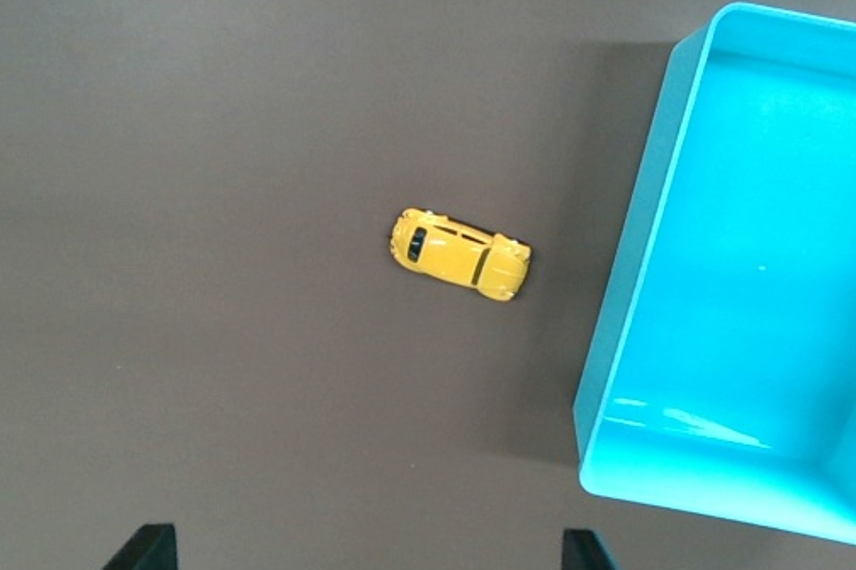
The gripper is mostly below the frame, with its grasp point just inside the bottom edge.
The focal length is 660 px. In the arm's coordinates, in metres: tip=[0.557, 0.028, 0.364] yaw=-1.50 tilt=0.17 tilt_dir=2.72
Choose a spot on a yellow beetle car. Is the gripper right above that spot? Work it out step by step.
Yellow beetle car: pixel (439, 246)
Where the gripper would land: (434, 266)
Error right in the picture ≈ 0.003 m
Error up in the picture ≈ 0.016 m
Picture right, in the arm's axes = (cos(yaw), sin(yaw)) = (cos(-1.50), sin(-1.50)) = (0.071, -0.997)
Picture up, in the arm's axes = (-sin(yaw), cos(yaw)) = (0.997, 0.071)
Move = error right × picture right + error up × picture up = 0.003 × (0.071, -0.997) + 0.016 × (0.997, 0.071) = (0.016, -0.002) m
Target = tip + move = (0.557, 0.028) + (0.016, -0.002) = (0.573, 0.026) m
Length of the move = √(0.016² + (-0.002)²) = 0.016 m
Lined up (within 0.02 m)? 0.016 < 0.02, so yes
